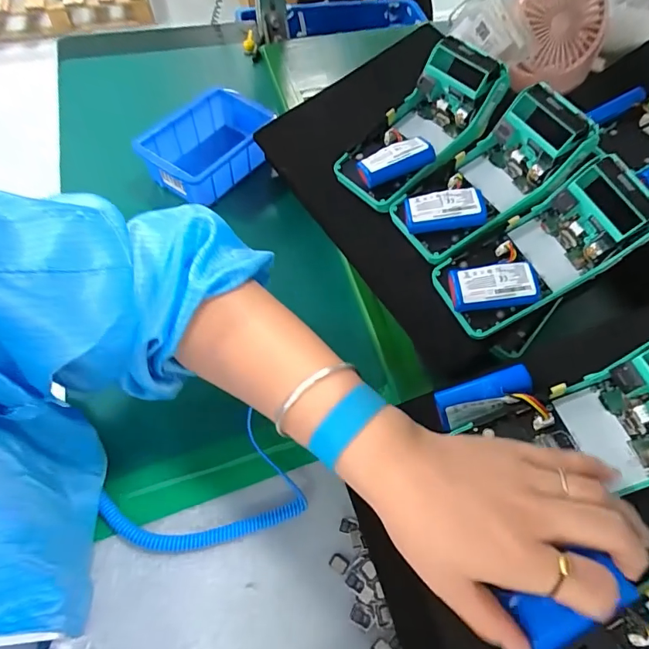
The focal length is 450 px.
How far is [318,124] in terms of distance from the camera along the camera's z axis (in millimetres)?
501

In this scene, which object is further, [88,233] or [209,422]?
[209,422]

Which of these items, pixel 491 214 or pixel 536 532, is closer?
pixel 536 532

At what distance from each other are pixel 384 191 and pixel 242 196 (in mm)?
192

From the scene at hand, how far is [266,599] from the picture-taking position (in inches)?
13.00

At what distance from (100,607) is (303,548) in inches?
5.93

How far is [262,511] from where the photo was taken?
1.173ft

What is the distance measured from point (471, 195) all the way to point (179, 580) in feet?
1.28

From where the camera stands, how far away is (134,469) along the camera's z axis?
38.5 cm

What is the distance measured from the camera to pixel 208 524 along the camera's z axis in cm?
35.3

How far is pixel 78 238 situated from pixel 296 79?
0.53m

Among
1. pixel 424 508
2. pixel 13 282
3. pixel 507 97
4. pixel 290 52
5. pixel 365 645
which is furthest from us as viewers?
pixel 290 52

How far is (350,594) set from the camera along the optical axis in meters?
0.33

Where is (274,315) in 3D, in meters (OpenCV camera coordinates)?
(-0.033, -0.006, 0.300)

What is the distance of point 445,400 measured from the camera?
1.037 feet

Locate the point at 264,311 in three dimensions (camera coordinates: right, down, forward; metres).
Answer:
(-0.039, -0.009, 0.298)

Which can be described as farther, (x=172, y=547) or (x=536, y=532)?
(x=172, y=547)

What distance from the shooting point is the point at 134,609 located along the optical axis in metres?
0.32

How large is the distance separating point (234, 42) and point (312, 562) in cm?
70.3

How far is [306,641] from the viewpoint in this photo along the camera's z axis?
1.044 feet

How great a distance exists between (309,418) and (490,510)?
0.11 m

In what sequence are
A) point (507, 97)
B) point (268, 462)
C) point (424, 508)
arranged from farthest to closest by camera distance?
1. point (507, 97)
2. point (268, 462)
3. point (424, 508)

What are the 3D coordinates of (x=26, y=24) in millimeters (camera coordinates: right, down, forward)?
(-1179, -1189, 1816)
